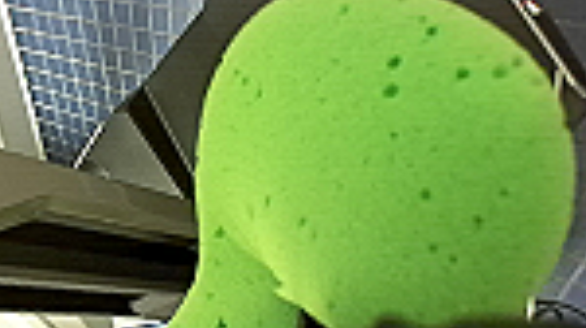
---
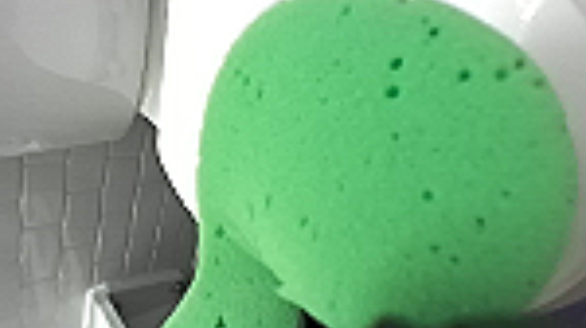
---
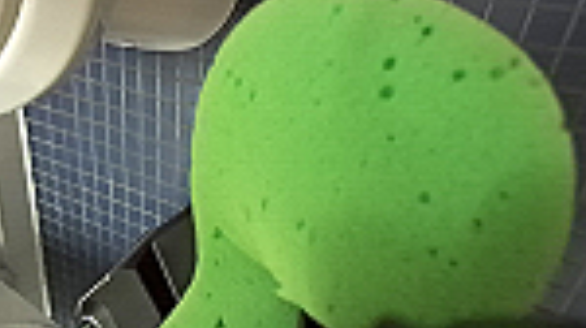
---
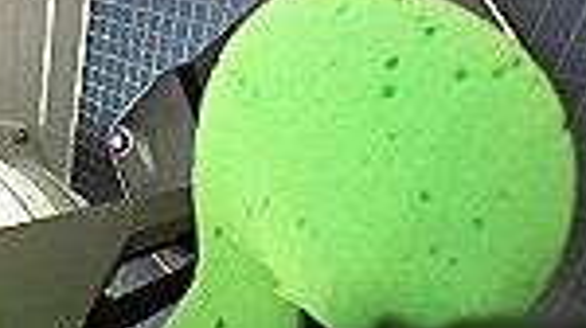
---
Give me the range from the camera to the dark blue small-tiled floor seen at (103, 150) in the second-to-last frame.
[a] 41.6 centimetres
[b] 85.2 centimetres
b
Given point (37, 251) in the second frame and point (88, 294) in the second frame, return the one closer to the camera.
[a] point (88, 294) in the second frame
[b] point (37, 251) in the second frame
b
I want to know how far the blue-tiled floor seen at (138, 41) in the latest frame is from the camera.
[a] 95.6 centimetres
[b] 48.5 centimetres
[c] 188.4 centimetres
a
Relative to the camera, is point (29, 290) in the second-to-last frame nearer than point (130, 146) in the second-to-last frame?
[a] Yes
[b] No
b
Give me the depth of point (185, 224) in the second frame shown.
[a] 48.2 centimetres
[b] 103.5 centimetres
b
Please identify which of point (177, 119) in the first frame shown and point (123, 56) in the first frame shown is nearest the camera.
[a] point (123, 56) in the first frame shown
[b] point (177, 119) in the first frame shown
b
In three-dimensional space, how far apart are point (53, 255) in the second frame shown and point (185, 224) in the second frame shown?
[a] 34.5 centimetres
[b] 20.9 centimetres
a
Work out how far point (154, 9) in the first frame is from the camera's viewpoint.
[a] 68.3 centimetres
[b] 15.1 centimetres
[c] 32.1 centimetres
a
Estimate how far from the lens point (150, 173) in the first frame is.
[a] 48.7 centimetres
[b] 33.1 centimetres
a
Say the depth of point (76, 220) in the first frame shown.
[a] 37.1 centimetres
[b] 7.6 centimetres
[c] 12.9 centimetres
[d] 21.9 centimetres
d
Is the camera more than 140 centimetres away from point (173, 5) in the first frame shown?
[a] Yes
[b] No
b
